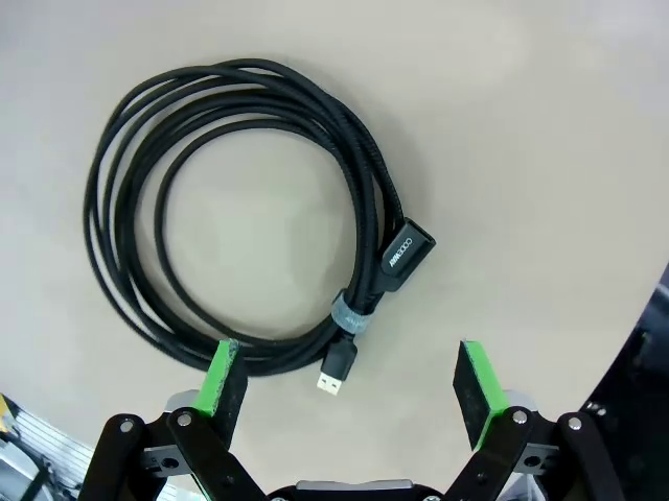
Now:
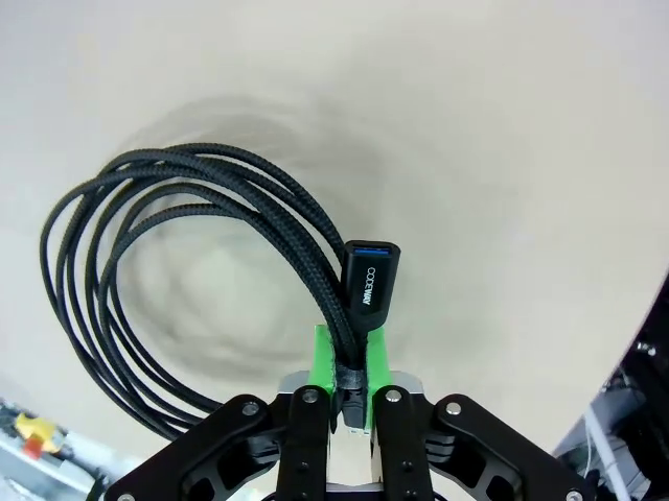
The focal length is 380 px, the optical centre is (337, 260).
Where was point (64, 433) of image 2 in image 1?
[14, 414]
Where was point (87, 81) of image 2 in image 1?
[148, 66]
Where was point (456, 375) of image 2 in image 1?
[439, 400]
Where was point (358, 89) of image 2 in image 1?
[406, 133]
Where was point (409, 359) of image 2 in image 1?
[400, 380]
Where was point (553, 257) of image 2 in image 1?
[540, 303]
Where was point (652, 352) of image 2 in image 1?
[602, 412]
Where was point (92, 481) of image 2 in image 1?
[36, 469]
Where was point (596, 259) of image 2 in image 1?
[575, 309]
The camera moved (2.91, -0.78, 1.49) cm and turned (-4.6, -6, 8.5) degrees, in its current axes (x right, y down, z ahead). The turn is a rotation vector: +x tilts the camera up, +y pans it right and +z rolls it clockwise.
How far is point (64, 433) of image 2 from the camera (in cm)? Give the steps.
In image 1: (14, 414)
Lens distortion: too large to triangulate
Depth by eye ≈ 54.4 cm
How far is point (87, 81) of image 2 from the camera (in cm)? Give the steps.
In image 1: (148, 66)
Lens distortion: too large to triangulate
Depth by eye ≈ 13.6 cm
